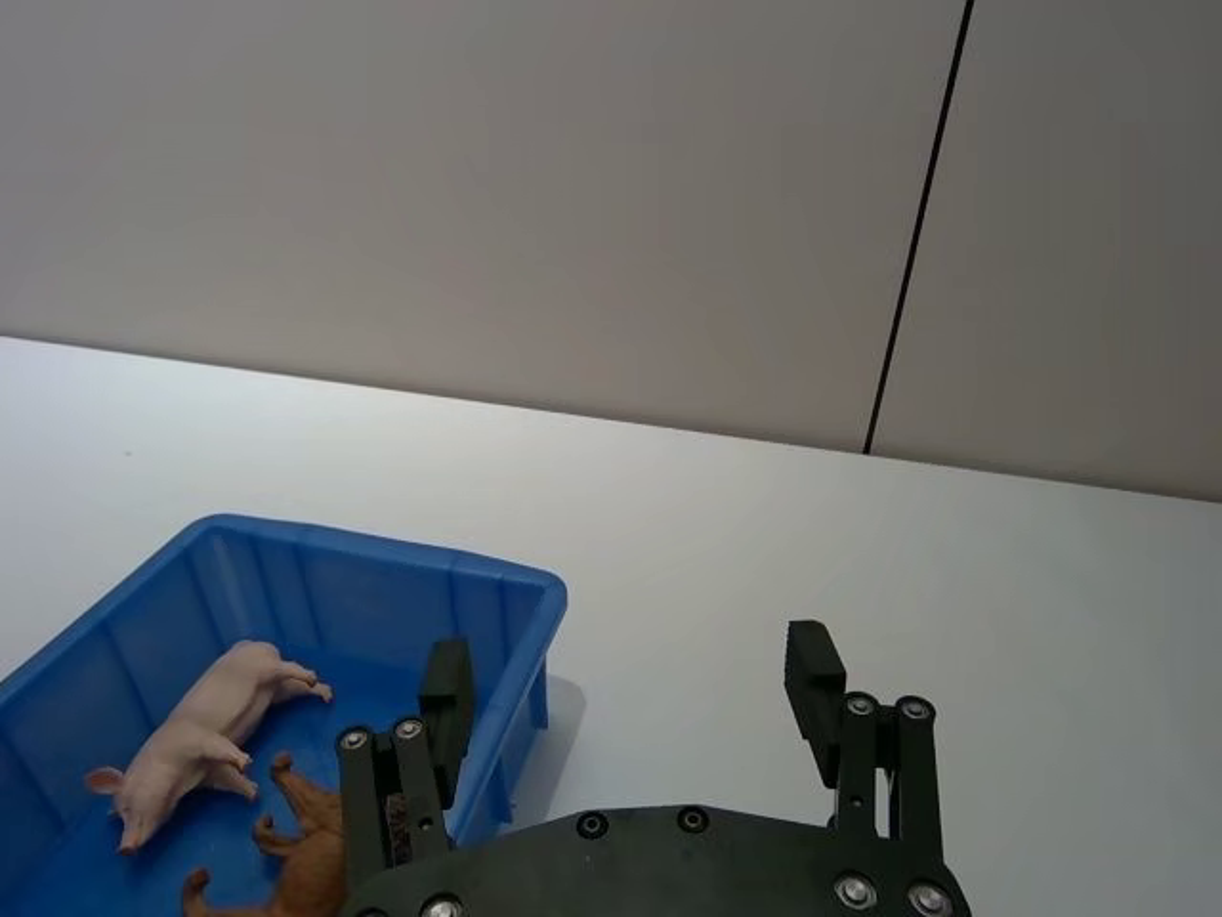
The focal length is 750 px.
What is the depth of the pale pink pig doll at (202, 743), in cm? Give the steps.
Actual span ≈ 4.6 cm
Edges: (173, 711), (249, 797)
Span in pixels = √((249 − 173)² + (797 − 711)²) = 115 px
Distance = focal length × actual span / span in pixels = 750 × 4.6 / 115 = 30.0 cm
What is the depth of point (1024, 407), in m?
0.497
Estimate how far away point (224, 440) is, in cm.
53.5
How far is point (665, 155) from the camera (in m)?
0.472
